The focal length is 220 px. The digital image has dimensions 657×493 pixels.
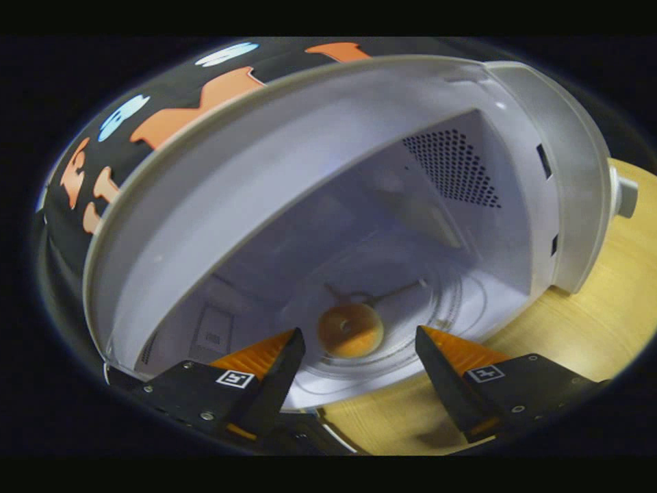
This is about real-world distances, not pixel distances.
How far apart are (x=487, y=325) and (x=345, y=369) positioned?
0.485ft

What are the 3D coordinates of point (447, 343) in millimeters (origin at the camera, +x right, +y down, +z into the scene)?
(63, 60, 98)

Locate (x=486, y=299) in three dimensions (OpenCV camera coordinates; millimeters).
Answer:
(130, 50, 147)

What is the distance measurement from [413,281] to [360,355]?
0.10 m

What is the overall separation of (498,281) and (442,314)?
6.1 cm

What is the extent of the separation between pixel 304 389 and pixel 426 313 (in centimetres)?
17.1

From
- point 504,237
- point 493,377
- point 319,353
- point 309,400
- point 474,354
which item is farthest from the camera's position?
point 319,353

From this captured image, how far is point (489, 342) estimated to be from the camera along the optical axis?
0.482 ft

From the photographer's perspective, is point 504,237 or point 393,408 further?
point 393,408

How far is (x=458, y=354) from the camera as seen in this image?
84 millimetres

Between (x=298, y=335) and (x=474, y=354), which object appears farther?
(x=298, y=335)

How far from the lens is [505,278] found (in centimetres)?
13.6

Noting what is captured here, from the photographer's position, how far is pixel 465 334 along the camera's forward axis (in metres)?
0.14

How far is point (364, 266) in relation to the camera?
0.936 feet

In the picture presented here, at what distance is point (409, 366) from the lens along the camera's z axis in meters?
0.15

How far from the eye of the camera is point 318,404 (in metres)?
0.18

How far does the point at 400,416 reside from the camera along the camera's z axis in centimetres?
14.5

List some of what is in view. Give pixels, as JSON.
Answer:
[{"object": "perforated vent panel", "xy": [453, 168]}, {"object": "round orange-brown doughnut-like food", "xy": [350, 331]}, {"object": "round knob", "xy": [625, 196]}, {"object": "white microwave", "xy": [549, 123]}, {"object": "glass turntable", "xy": [391, 342]}]
